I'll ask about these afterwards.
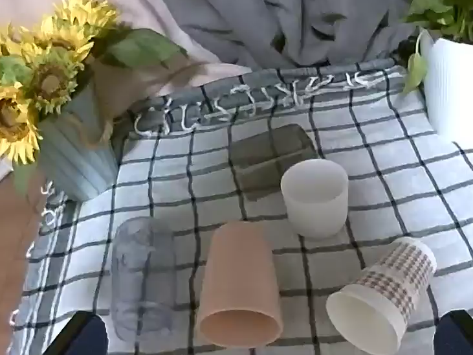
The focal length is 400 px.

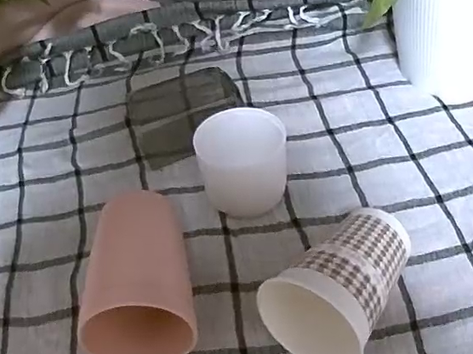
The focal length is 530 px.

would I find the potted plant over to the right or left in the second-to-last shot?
right
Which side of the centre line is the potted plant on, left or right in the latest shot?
right
